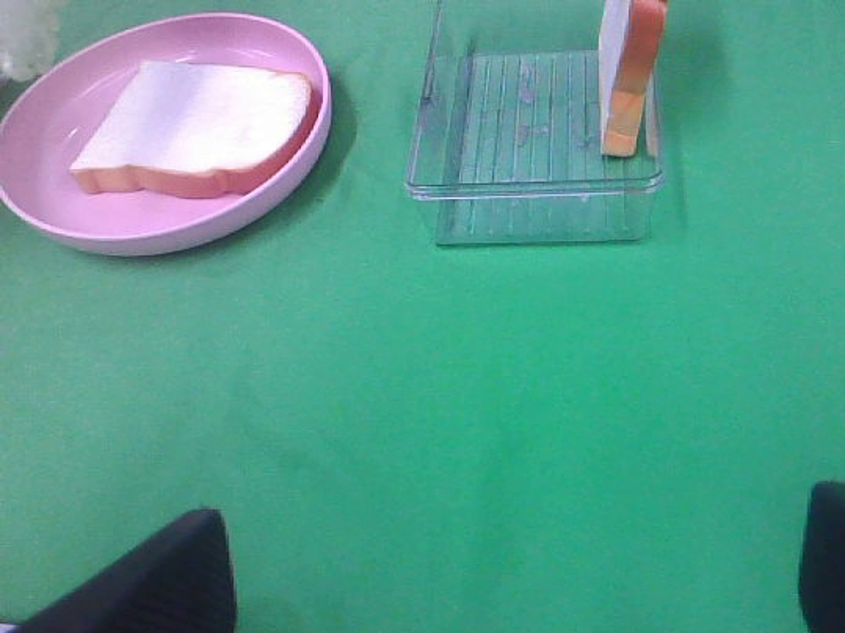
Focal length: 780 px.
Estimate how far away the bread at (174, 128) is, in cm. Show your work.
Actual span ~ 12.4 cm
Endpoints: (100, 125), (306, 135)
Apparent span = sqrt((306 - 100)**2 + (135 - 125)**2) = 206 px
Distance from the camera = focal length * actual span / apparent span = 780 * 12.4 / 206 = 47.0 cm
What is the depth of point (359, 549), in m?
0.338
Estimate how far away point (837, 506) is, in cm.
10.8
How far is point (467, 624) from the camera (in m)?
0.316
